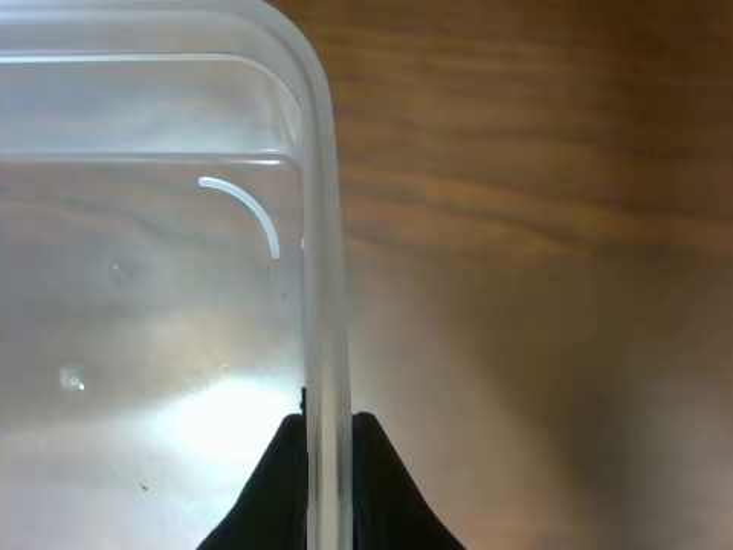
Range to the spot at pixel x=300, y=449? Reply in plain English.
Depth: 0.078 meters.
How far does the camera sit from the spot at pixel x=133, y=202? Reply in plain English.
It's about 0.200 meters away.
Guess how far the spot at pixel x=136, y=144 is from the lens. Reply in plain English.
Approximately 0.192 meters.
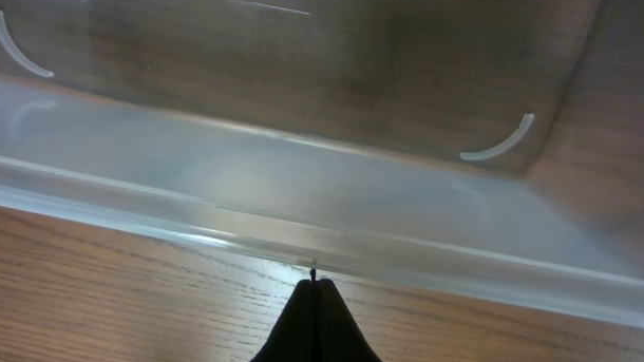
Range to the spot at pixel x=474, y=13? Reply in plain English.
Depth: 0.160 meters.
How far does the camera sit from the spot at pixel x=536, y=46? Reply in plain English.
It's about 0.163 meters away.
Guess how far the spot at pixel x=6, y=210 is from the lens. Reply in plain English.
Approximately 0.197 meters.
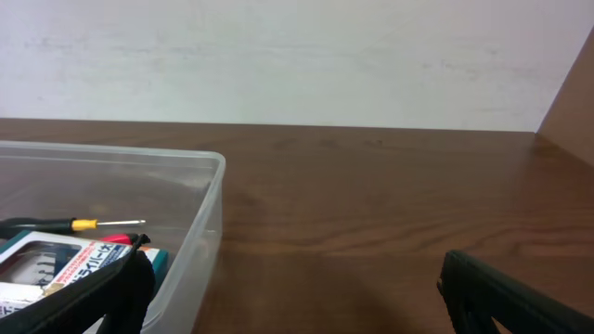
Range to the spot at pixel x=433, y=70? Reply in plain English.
Depth: 0.572 meters.
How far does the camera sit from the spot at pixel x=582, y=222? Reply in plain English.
It's about 0.392 meters away.
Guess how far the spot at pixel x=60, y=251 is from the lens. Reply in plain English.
Approximately 0.263 meters.
